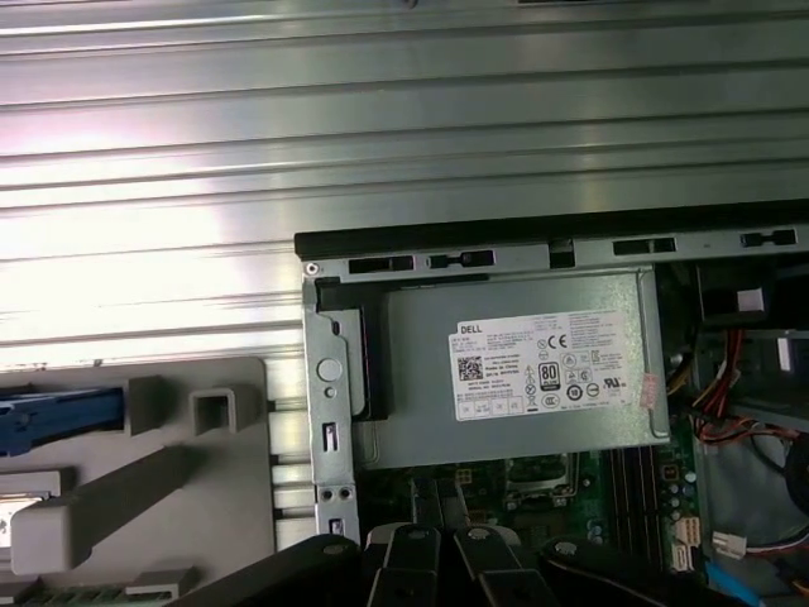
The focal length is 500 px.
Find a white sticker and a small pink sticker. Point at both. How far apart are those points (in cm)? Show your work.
White sticker: pixel (544, 363), depth ≈ 21.7 cm
Small pink sticker: pixel (650, 385), depth ≈ 21.7 cm
Difference in the image plane ≈ 4.8 cm
Depth difference = 21.7 − 21.7 = 0.0 cm
Total distance = √(difference in the image plane² + depth difference²) = √(4.8² + 0.0²) = 4.8 cm
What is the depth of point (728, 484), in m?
0.368
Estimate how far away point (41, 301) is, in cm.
37.1
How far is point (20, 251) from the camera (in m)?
0.372
